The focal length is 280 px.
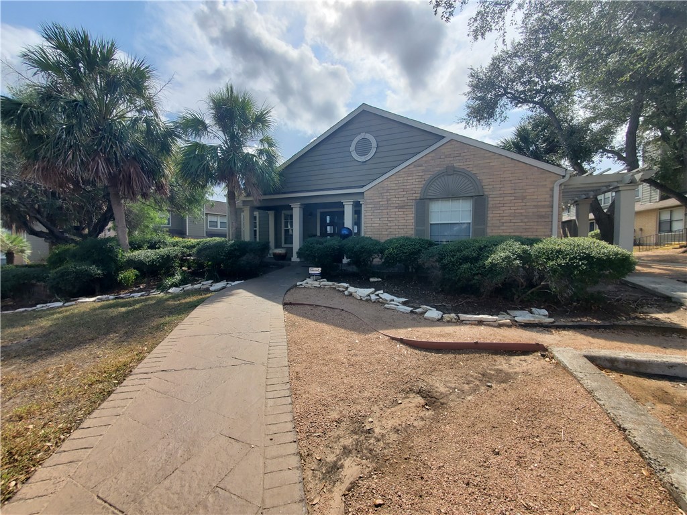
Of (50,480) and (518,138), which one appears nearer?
(50,480)

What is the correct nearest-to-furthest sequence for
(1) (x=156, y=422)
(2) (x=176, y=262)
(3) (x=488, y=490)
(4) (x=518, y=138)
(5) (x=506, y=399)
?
(3) (x=488, y=490)
(1) (x=156, y=422)
(5) (x=506, y=399)
(2) (x=176, y=262)
(4) (x=518, y=138)

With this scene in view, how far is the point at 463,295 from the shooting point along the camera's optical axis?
6.39m

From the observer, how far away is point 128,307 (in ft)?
21.6

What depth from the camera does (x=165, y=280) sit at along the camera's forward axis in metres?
9.07

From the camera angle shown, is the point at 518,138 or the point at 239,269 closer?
the point at 239,269

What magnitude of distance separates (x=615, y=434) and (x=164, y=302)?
8057 millimetres

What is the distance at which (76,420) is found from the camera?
2404 mm

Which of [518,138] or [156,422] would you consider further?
[518,138]

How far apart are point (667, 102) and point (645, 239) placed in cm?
2058

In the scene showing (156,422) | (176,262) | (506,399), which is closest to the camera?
(156,422)

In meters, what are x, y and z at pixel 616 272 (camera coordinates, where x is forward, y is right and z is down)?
(5.16, 5.00, 0.28)

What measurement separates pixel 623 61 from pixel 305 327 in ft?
43.8

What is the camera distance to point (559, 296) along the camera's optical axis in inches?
216

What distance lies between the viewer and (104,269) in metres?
8.97

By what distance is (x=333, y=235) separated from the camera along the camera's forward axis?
13.3m

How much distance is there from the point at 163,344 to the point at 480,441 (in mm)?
4050

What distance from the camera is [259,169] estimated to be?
36.0ft

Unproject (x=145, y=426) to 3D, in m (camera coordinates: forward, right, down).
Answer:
(2.29, -1.60, 1.37)

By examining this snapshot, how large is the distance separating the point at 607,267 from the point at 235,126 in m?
12.0

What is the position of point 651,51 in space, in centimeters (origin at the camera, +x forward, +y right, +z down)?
(877, 959, -639)

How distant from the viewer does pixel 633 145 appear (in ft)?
43.1

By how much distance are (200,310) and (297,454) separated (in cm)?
449
